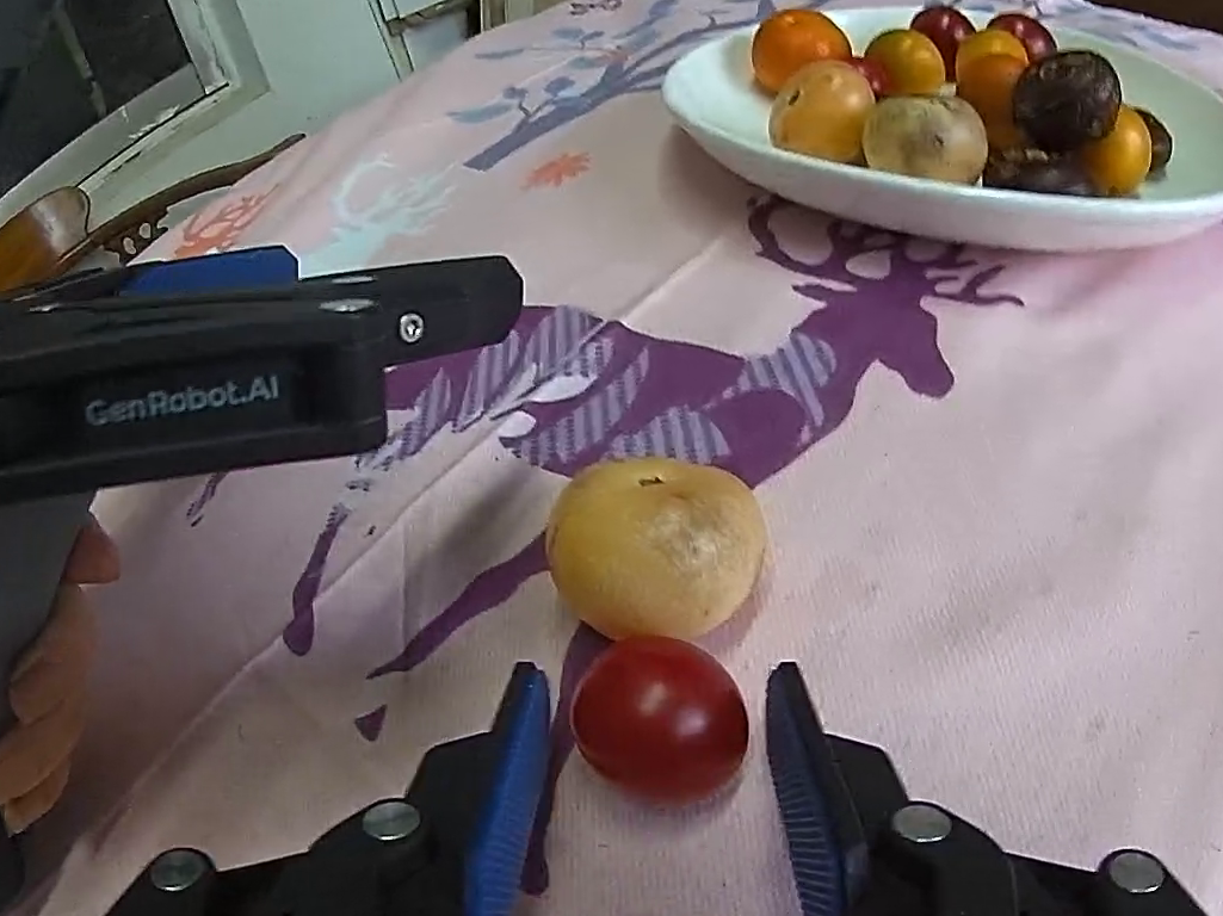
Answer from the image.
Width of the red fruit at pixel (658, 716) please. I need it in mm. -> 30 millimeters.
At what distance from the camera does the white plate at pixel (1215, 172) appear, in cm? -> 20.8 centimeters.
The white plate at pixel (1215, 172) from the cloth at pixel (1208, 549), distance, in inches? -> 7.3 inches.
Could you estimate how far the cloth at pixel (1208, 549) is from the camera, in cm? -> 13.4 centimeters.
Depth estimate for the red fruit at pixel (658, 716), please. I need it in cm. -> 11.3 centimeters.
